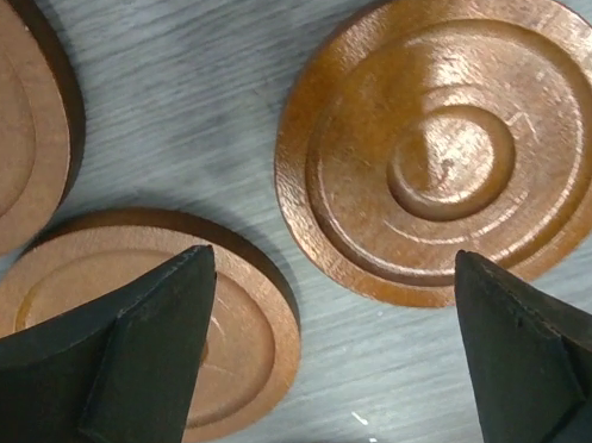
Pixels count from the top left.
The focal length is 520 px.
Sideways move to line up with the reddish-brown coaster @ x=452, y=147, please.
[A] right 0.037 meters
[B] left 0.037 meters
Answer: A
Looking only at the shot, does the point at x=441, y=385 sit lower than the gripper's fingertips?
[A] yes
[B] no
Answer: A
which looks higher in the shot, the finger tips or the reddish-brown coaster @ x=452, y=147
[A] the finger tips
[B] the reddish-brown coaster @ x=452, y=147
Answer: B
